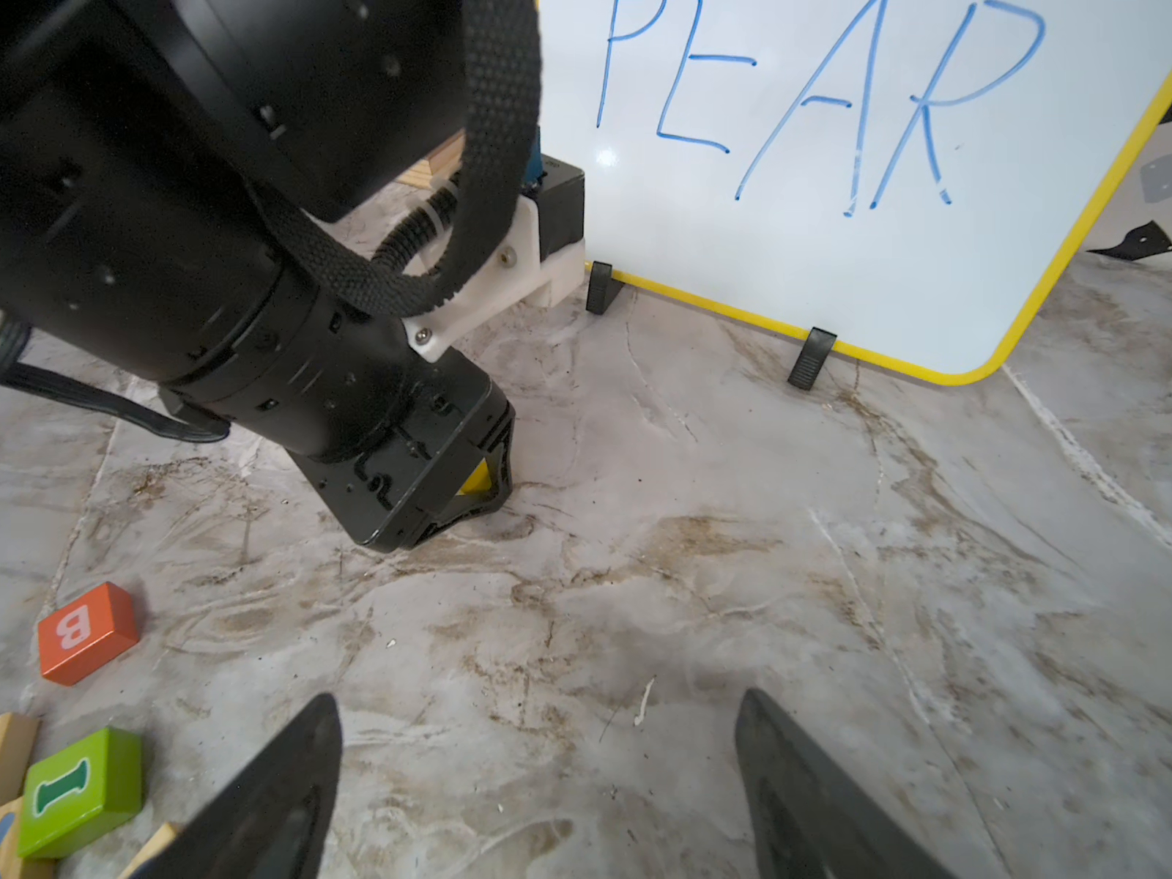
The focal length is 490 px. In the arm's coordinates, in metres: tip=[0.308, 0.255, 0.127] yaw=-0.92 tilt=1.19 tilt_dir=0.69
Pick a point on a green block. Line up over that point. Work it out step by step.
Green block: pixel (83, 785)
Spot straight below the gripper: (568, 805)
Offset right in the image: about -0.175 m
Offset up in the image: about 0.003 m
Image right, in the arm's axes = (cos(yaw), sin(yaw)) = (cos(-0.92), sin(-0.92)) = (0.606, -0.796)
Image up, in the arm's axes = (-sin(yaw), cos(yaw)) = (0.796, 0.606)
Move = offset right * image right + offset up * image up = -0.175 * (0.606, -0.796) + 0.003 * (0.796, 0.606) = (-0.104, 0.141) m
Goal = tip + move = (0.308, 0.255) + (-0.104, 0.141) = (0.204, 0.396) m
Length of the move = sqrt((-0.104)^2 + 0.141^2) = 0.175 m
Lined up already (within 0.02 m)? 0.175 >= 0.02, so no
